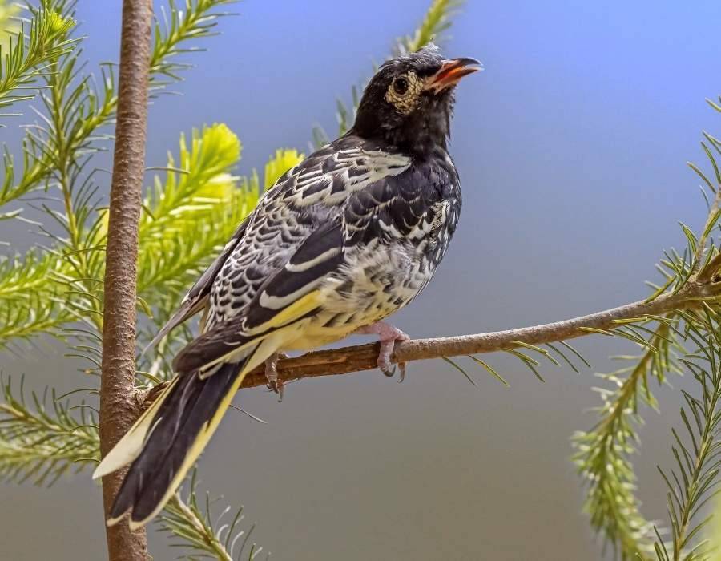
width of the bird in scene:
74 mm.
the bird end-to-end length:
205 mm.
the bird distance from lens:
381 mm.
